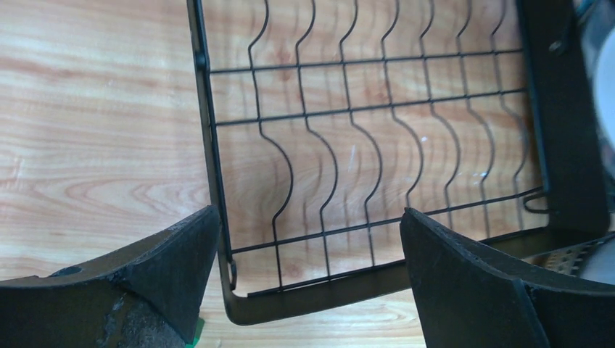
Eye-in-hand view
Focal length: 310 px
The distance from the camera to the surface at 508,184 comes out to 295 mm.
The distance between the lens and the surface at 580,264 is 240 mm.
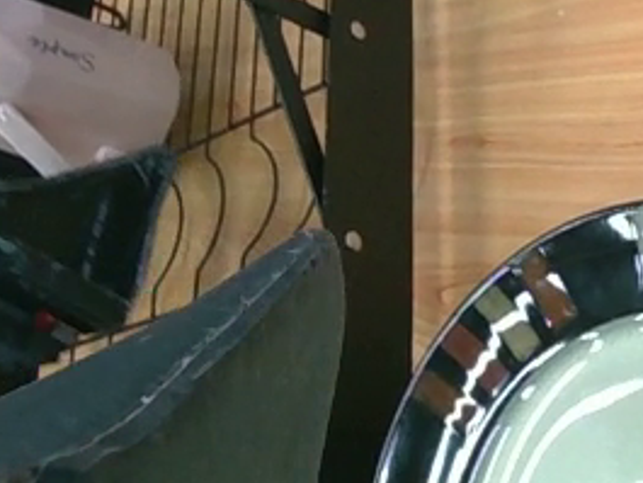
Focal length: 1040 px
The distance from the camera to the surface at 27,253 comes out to 430 mm.
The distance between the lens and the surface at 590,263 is 325 mm.
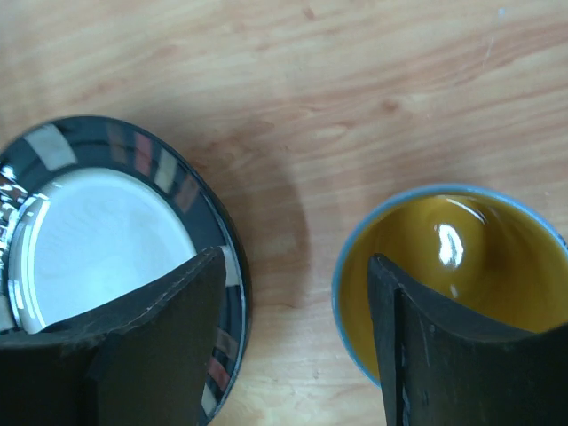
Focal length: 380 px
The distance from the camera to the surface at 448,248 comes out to 221 mm.
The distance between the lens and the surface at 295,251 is 268 mm.
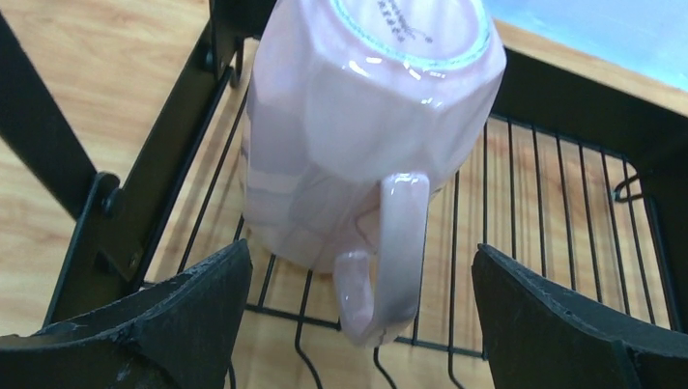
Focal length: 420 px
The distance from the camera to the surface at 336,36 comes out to 112 mm.
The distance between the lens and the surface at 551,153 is 295 mm.
